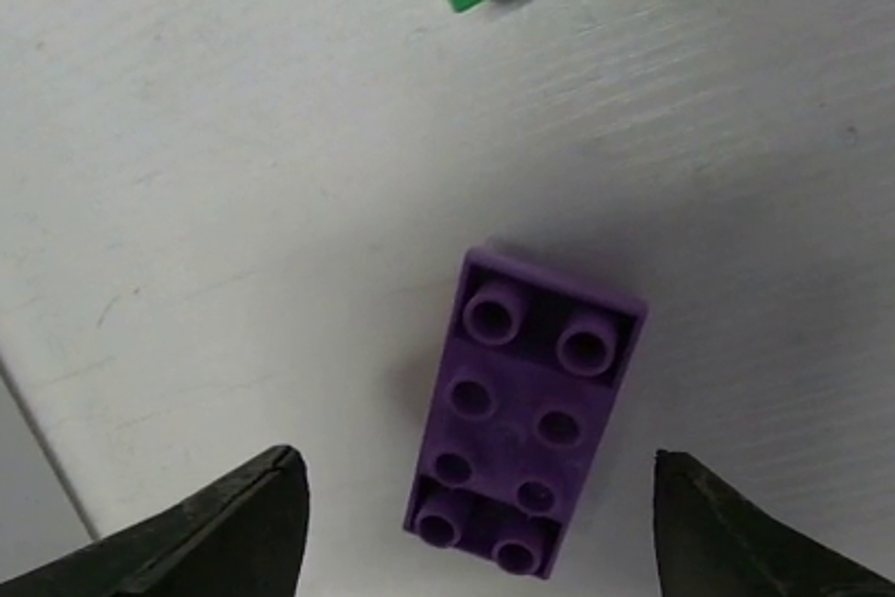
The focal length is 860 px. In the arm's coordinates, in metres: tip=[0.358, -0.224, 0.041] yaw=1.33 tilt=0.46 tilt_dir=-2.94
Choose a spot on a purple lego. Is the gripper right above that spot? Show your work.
Purple lego: pixel (529, 418)
Spot straight below the gripper: (490, 440)
Error right in the image: about 0.008 m
Error up in the image: about 0.006 m
Image right, in the arm's axes = (cos(yaw), sin(yaw)) = (cos(1.33), sin(1.33)) = (0.238, 0.971)
Image up, in the arm's axes = (-sin(yaw), cos(yaw)) = (-0.971, 0.238)
Move = error right * image right + error up * image up = 0.008 * (0.238, 0.971) + 0.006 * (-0.971, 0.238) = (-0.004, 0.009) m
Target = tip + move = (0.358, -0.224) + (-0.004, 0.009) = (0.354, -0.215) m
Length of the move = sqrt((-0.004)^2 + 0.009^2) = 0.010 m
Lined up (within 0.02 m)? 0.010 < 0.02, so yes
